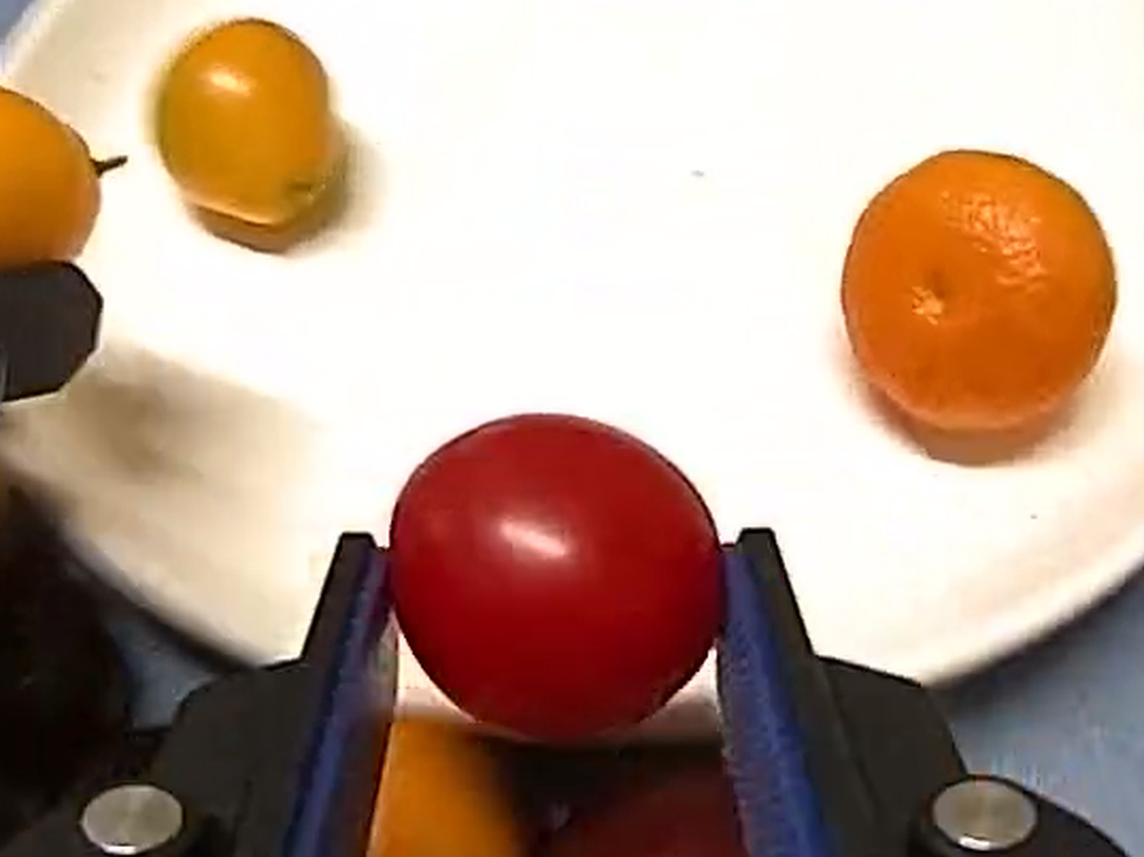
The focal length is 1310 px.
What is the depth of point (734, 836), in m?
0.139
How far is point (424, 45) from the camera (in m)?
0.295
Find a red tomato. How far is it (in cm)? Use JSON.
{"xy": [556, 575], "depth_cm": 10.7}
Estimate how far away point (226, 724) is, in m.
0.086
